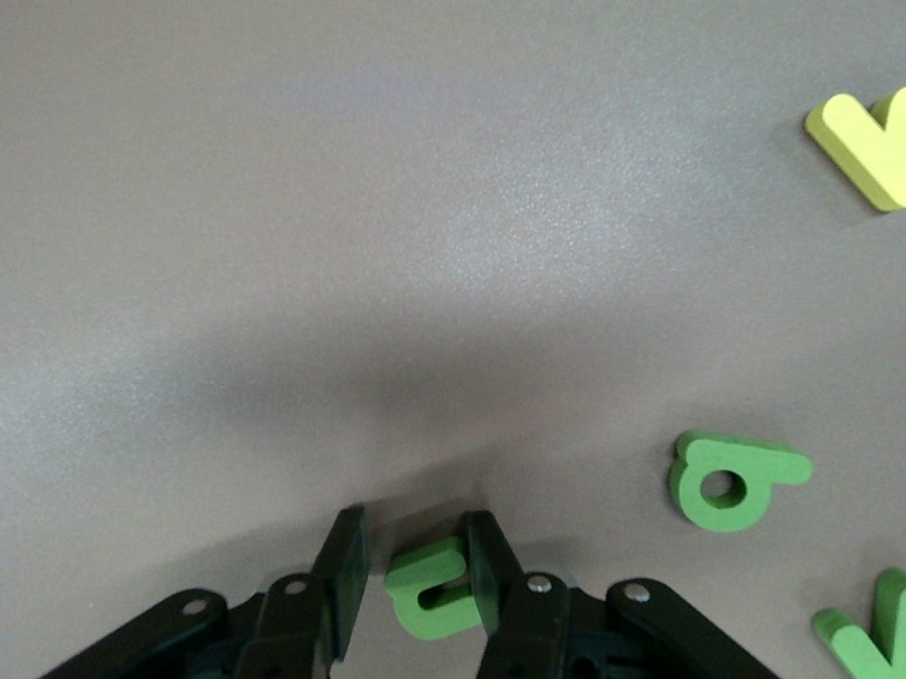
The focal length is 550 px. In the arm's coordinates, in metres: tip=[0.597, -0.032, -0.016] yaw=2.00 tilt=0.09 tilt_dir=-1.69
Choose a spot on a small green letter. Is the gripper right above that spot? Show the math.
Small green letter: pixel (432, 587)
Going straight down, the gripper lands at: (419, 540)
Offset right in the image ≈ 0.005 m
Offset up in the image ≈ -0.008 m
Image right, in the arm's axes = (cos(yaw), sin(yaw)) = (cos(2.00), sin(2.00)) = (-0.416, 0.909)
Image up, in the arm's axes = (-sin(yaw), cos(yaw)) = (-0.909, -0.416)
Move = offset right × image right + offset up × image up = 0.005 × (-0.416, 0.909) + (-0.008) × (-0.909, -0.416) = (0.005, 0.008) m
Target = tip + move = (0.597, -0.032) + (0.005, 0.008) = (0.602, -0.024) m
Length of the move = √(0.005² + 0.008²) = 0.009 m
Lined up (within 0.02 m)? 0.009 < 0.02, so yes
